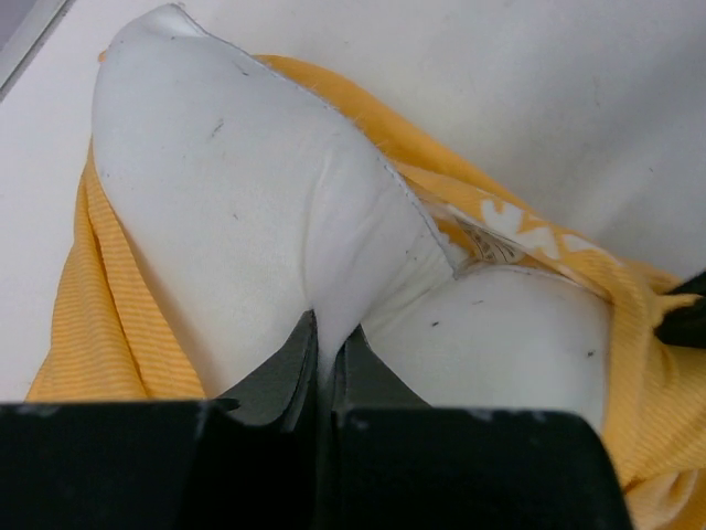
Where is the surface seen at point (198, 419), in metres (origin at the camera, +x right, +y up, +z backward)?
(-0.011, -0.011, -0.032)

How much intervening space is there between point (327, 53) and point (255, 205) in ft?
0.832

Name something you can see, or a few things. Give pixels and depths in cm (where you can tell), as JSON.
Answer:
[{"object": "pillowcase", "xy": [88, 309]}, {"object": "white pillow", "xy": [254, 210], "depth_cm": 15.7}]

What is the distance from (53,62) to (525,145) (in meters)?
0.421

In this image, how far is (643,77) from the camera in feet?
1.118

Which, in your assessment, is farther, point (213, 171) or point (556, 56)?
point (556, 56)

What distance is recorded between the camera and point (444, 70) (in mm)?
348

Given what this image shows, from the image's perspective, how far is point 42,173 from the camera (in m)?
0.391

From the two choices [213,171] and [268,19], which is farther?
[268,19]

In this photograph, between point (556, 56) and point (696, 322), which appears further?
point (556, 56)

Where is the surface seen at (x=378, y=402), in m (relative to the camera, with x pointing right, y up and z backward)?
(0.005, -0.023, -0.074)

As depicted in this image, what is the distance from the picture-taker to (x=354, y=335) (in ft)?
0.379

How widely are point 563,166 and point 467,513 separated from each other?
373 millimetres

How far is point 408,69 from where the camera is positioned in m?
0.351

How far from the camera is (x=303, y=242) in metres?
0.147

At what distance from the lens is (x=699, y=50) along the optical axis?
0.339m

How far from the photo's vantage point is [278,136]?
6.24 inches

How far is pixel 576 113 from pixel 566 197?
0.221 feet
